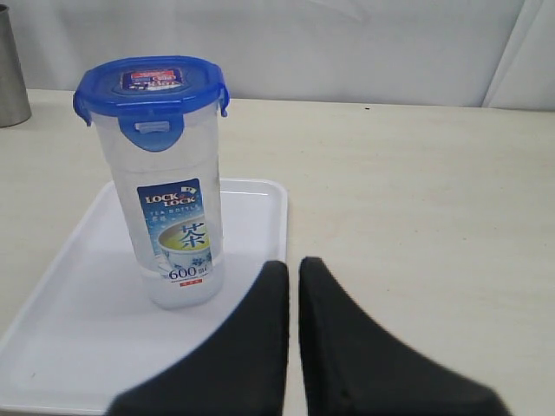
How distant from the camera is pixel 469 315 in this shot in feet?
1.109

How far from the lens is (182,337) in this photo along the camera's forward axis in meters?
0.318

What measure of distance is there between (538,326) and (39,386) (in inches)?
14.22

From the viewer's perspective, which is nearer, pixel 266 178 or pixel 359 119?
pixel 266 178

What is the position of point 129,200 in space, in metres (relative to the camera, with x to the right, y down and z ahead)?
(-0.092, 0.006, 0.266)

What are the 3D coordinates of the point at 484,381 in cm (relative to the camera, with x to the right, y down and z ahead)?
(14.1, 12.9, 29.3)

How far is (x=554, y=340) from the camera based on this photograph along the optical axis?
321 millimetres

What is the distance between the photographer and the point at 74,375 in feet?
0.957

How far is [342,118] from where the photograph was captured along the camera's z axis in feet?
2.080

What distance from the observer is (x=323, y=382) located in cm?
6.8

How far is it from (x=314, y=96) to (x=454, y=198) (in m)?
0.299

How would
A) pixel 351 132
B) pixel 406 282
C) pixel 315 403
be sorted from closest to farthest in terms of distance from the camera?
pixel 315 403
pixel 406 282
pixel 351 132

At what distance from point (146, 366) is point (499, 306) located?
0.904ft

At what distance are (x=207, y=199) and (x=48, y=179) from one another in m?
0.295

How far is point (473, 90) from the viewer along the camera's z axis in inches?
25.82

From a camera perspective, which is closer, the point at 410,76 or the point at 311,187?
the point at 311,187

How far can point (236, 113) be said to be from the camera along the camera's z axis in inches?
25.33

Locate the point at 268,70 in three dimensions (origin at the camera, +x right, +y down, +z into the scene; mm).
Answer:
(-14, -188, 667)

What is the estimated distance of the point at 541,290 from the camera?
0.361 meters

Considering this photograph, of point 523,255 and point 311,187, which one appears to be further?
point 311,187

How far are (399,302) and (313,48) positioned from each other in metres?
0.425

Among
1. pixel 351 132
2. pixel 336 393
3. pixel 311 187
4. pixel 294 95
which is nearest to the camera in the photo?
pixel 336 393

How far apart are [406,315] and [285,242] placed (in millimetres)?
120
